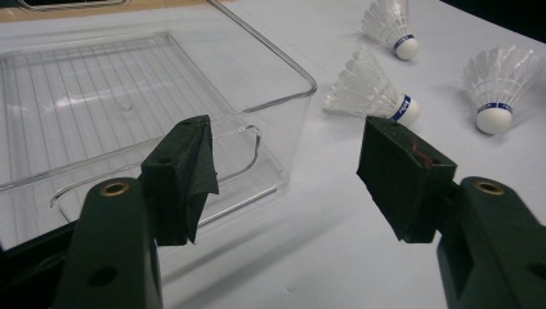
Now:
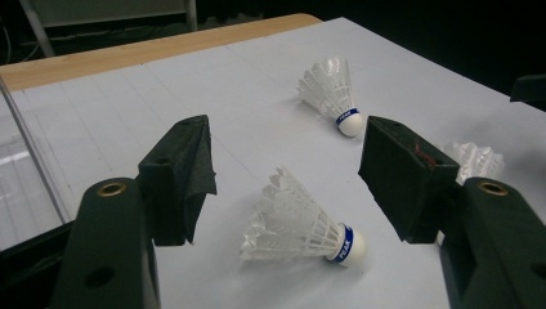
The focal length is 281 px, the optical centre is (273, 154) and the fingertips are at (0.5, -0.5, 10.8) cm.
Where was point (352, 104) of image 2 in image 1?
[409, 31]
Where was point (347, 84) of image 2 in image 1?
[406, 14]
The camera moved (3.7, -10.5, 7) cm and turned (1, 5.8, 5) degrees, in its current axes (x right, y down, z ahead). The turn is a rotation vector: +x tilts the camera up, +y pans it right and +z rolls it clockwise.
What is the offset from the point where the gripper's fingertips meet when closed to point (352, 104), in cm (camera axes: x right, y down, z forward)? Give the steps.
In image 1: (409, 31)
Lens distortion: small
Without the rotation = (409, 31) rotated by (-1, -5.8, -5) degrees = (364, 32)
Parallax in y = 32 - 104 = -72 px
Pixels from centre = 32 - 154 = -122 px
Depth = (focal length * move down - pixels from centre * move ahead) / parallax = (281 * (-10.5) - (-122) * 7) / (-72) = (-2950.5 - (-854)) / (-72) = -2096.5 / (-72) = 29.1 cm
Right of the camera = (x - centre x) * depth / focal length = (352 - 273) * 29.1 / 281 = 8.2 cm
Down from the camera = (y - centre y) * depth / focal length = (104 - 154) * 29.1 / 281 = -5.2 cm
Offset = (right, down, depth) - fingertips = (8.2, -5.2, 29.1) - (0.5, -0.5, 10.8) = (7.7, -4.7, 18.3) cm
If I closed now, would that point be between the fingertips? no
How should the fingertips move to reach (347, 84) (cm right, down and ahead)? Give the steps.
In image 1: (406, 14)
Lens distortion: small
Without the rotation = (406, 14) rotated by (-1, -5.8, -5) degrees = (360, 16)
Parallax in y = 16 - 84 = -68 px
Pixels from centre = 16 - 154 = -138 px
Depth = (focal length * move down - pixels from centre * move ahead) / parallax = (281 * (-10.5) - (-138) * 7) / (-68) = (-2950.5 - (-966)) / (-68) = -1984.5 / (-68) = 29.2 cm
Right of the camera ≈ 7.7 cm
Down from the camera ≈ -7.4 cm
Offset = (right, down, depth) - fingertips = (7.7, -7.4, 29.2) - (0.5, -0.5, 10.8) = (7.2, -6.9, 18.4) cm
If I closed now, would that point be between the fingertips? no
